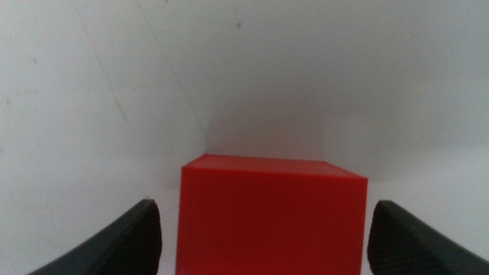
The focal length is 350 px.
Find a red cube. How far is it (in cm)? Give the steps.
Pixel: (272, 218)
Endpoints: (179, 213), (364, 224)
Apparent span = sqrt((364 - 179)**2 + (224 - 213)**2) = 185 px
Actual span ~ 5.3 cm
Distance from the camera = focal length * actual span / apparent span = 350 * 5.3 / 185 = 10.0 cm
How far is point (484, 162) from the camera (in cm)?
14.2
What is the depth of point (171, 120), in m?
0.138
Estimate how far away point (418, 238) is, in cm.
9.0
